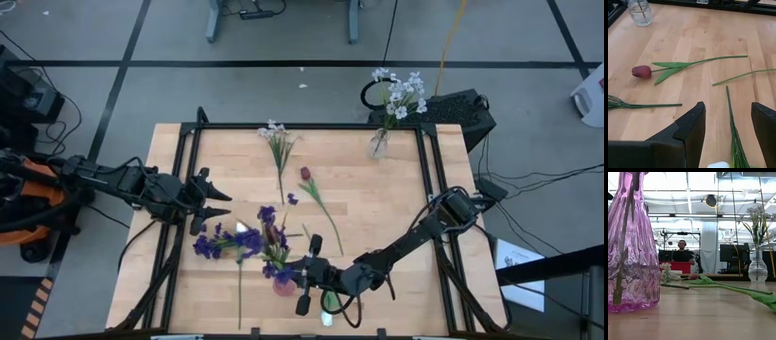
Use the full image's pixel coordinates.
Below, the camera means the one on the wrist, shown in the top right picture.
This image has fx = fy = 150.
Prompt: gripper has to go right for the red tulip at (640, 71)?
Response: No.

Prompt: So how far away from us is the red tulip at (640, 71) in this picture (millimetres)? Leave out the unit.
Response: 371

